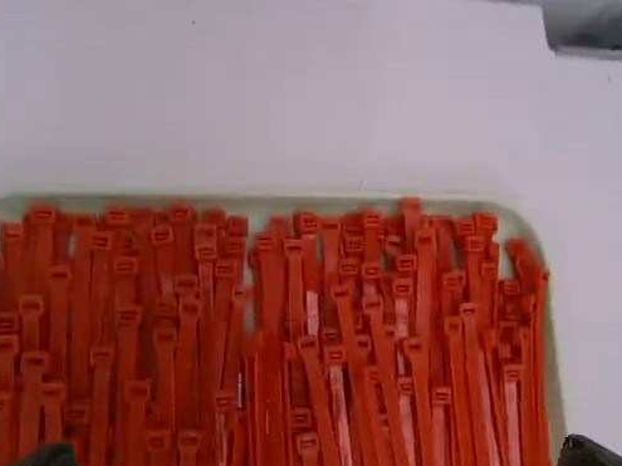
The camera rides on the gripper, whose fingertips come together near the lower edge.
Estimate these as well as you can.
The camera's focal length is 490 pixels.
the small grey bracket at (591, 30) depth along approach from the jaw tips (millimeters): 268
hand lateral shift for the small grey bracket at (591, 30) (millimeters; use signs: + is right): 168
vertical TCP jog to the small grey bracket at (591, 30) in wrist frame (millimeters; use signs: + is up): 82
